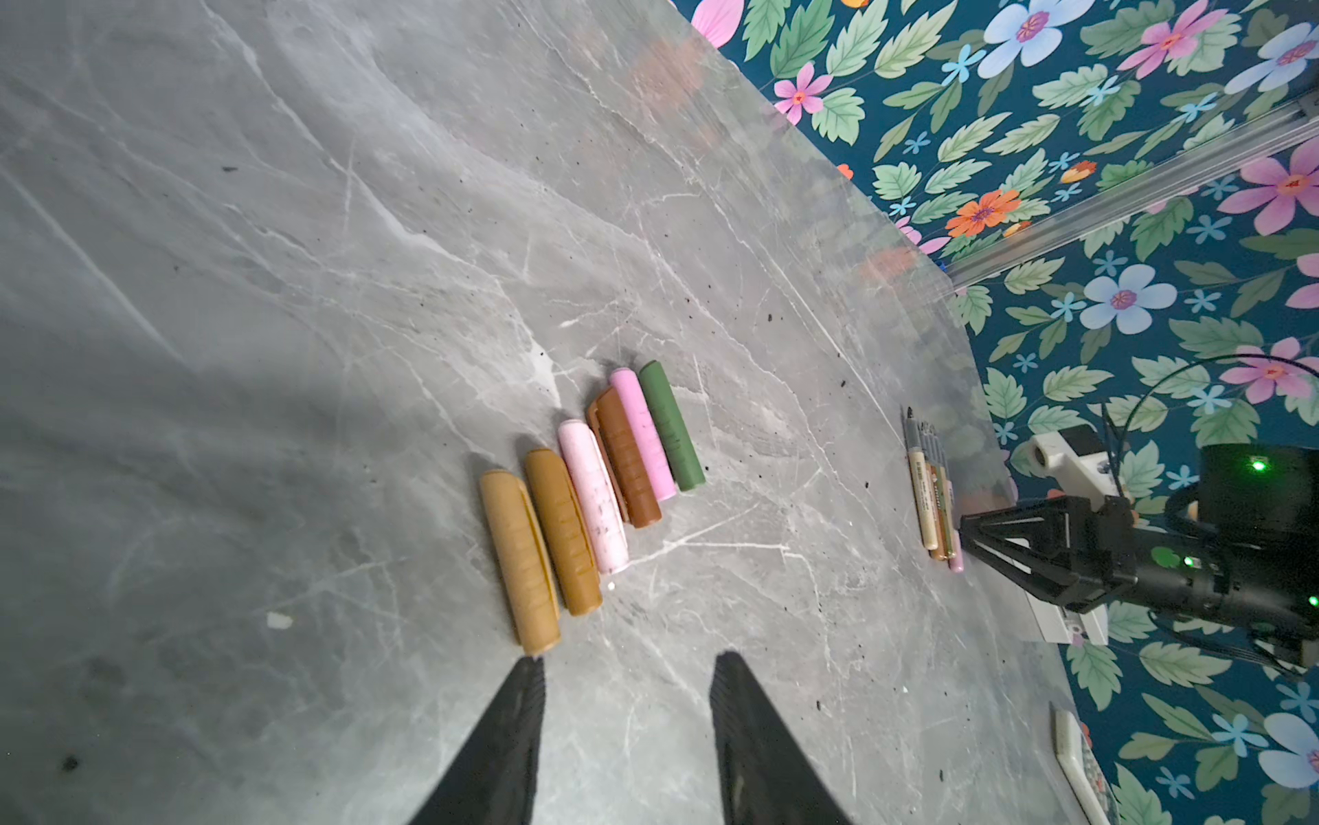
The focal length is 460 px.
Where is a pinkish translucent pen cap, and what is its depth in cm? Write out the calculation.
Pixel: (625, 382)
Edge pixels: (619, 369), (670, 498)
Span in the image = sqrt((670 - 619)**2 + (498 - 369)**2) = 139 px
Real span ~ 5.9 cm
Depth = focal length * real span / span in the image = 460 * 5.9 / 139 = 19.5 cm
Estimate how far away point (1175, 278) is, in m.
0.593
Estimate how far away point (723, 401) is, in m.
0.267
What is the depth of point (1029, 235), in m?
0.692
